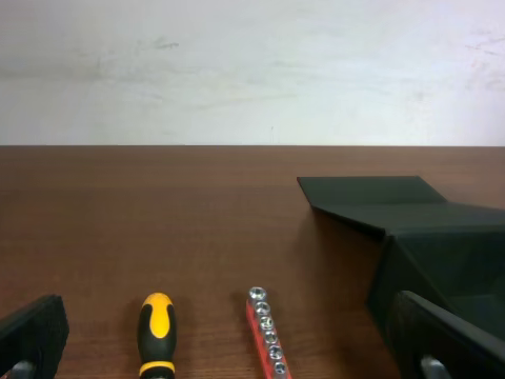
Is the screwdriver less than 100 mm away from the gripper tips or not?
(a) Yes
(b) No

(b)

